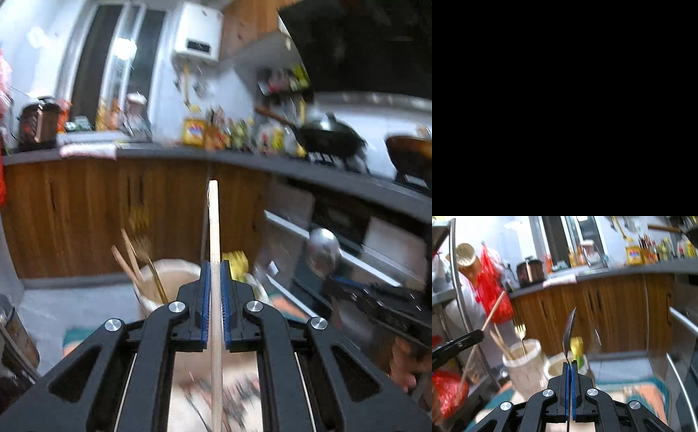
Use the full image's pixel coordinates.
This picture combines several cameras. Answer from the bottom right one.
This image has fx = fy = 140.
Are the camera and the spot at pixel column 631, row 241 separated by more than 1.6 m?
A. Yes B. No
B
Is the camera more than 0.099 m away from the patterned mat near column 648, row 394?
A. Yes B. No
A
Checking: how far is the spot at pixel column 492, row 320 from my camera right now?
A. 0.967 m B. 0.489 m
A
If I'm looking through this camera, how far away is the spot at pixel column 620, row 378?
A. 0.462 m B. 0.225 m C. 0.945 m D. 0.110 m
C
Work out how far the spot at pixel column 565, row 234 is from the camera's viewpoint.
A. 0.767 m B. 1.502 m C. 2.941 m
B
